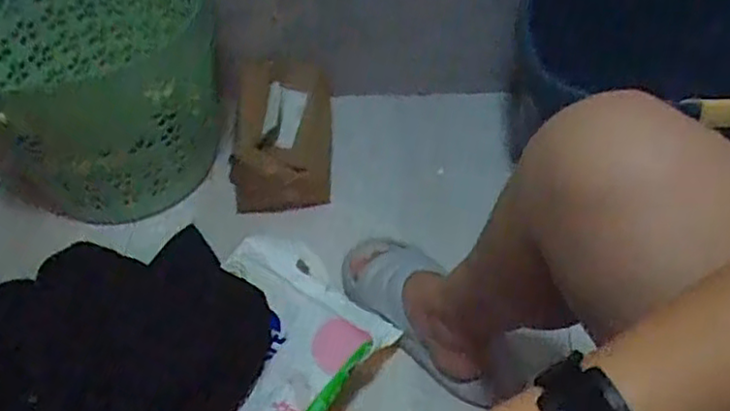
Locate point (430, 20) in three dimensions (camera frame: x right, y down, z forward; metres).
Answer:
(0.117, -0.329, 1.207)

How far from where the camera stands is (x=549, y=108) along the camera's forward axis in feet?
4.168

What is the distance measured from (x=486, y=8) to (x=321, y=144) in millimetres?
346

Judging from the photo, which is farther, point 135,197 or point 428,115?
point 428,115

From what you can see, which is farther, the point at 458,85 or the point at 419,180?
the point at 458,85

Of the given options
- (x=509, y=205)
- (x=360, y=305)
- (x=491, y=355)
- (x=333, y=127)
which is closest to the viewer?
(x=509, y=205)

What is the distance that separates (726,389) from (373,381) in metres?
0.544

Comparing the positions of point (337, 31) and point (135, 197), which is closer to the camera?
point (135, 197)

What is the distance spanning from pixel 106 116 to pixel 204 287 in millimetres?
265

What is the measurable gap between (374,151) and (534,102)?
329mm

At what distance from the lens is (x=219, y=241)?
1095 mm

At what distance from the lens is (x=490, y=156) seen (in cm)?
117.9

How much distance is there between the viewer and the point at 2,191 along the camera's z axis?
1097 mm

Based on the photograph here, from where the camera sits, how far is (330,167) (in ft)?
3.680

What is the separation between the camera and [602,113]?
42.3 cm

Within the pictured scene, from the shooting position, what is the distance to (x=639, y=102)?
0.413 meters

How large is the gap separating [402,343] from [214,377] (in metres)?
0.227

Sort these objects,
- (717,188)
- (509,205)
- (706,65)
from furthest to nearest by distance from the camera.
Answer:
(706,65) → (509,205) → (717,188)

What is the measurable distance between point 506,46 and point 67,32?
743 mm

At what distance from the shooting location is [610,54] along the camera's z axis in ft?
3.514

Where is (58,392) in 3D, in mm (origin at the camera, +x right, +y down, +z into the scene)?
(-348, 212, 769)

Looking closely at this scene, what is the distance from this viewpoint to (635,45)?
3.369 ft

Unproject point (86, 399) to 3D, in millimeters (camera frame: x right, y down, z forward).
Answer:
(-315, 220, 767)
